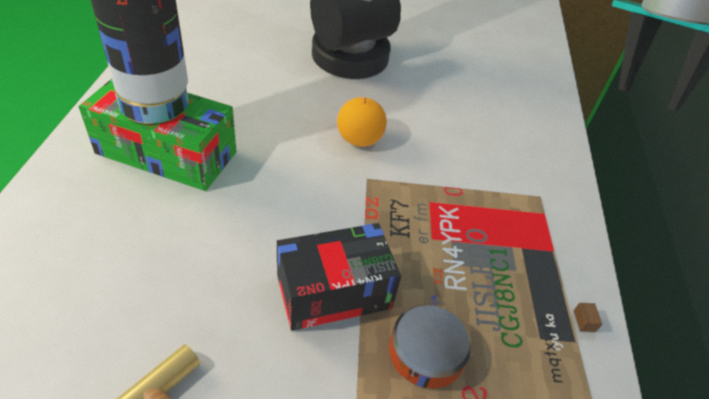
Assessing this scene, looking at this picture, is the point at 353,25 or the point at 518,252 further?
the point at 353,25

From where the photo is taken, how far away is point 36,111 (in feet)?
5.98

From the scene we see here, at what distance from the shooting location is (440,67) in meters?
0.99

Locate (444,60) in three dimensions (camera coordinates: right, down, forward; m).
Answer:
(0.167, -0.257, 1.004)

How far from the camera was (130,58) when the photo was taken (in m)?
0.61

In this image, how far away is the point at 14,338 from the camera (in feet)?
1.86

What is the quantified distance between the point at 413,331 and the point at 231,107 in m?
0.38

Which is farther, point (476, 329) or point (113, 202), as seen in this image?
point (113, 202)

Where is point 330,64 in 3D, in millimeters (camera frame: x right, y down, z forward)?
(-41, -228, 921)

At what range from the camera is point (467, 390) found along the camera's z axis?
57.2 cm

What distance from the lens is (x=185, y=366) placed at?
0.54m

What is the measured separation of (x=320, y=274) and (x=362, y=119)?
0.28 meters

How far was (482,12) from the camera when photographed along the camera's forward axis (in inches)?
45.00

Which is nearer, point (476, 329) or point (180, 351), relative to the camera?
point (180, 351)

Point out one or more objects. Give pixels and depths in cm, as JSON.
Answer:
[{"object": "box", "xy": [336, 275], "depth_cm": 57.3}, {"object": "can", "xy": [429, 346], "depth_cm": 56.4}, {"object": "block", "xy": [587, 317], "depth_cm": 62.6}]

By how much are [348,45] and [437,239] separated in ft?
1.26

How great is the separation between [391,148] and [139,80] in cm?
36.5

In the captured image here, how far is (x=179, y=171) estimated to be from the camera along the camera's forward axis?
716mm
